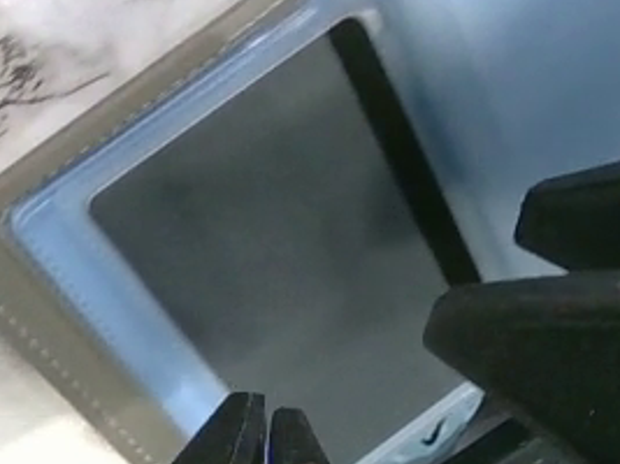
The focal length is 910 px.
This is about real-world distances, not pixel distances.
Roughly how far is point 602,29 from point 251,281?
0.247ft

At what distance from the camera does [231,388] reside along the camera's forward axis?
169mm

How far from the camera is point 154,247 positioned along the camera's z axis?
15.1 cm

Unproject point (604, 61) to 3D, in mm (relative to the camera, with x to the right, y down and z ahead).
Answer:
(52, -30, 165)

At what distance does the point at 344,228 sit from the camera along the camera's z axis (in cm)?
16.4

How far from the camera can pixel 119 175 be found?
144mm

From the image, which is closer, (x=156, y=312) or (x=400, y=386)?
(x=156, y=312)

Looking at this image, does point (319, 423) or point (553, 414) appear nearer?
point (553, 414)

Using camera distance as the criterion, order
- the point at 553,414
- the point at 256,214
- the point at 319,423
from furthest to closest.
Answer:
1. the point at 319,423
2. the point at 256,214
3. the point at 553,414

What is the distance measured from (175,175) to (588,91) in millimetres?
76

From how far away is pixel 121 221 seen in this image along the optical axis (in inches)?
5.80

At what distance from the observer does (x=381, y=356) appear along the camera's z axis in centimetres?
17.9

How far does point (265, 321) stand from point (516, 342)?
5.0 centimetres

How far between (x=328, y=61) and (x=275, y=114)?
12 mm

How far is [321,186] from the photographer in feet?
0.522

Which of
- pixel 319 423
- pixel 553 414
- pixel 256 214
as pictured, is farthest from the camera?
pixel 319 423

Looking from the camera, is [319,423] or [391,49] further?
[319,423]

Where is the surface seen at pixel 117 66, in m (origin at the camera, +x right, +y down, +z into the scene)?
(-0.031, -0.026, 0.148)

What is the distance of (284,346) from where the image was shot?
6.64 inches

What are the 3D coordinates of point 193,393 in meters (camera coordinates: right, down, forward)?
(-0.021, 0.030, 0.166)

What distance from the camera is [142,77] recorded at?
0.493ft

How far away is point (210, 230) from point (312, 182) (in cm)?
2.0
